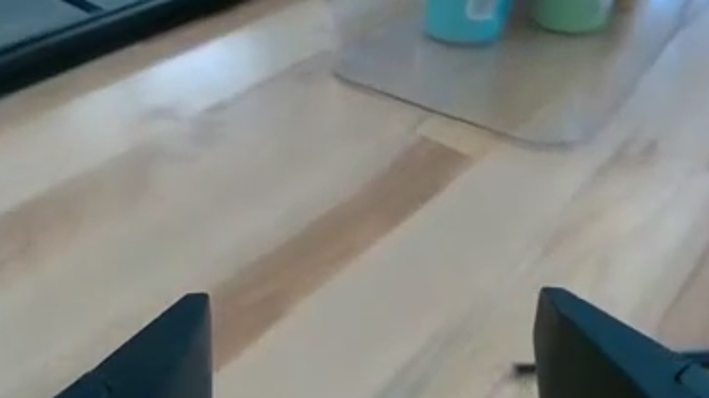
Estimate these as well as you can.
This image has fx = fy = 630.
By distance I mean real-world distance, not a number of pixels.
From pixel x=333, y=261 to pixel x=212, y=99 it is 0.142 m.
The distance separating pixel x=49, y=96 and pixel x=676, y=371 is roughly 0.348 m.
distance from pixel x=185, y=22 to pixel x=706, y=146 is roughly 0.317 m
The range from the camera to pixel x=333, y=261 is 0.244 m.
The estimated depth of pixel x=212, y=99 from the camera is 0.341 m.
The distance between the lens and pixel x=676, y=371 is 0.076 m.
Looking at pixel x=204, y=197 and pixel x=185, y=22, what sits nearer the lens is pixel x=204, y=197.
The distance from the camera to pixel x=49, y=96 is 0.342 m.
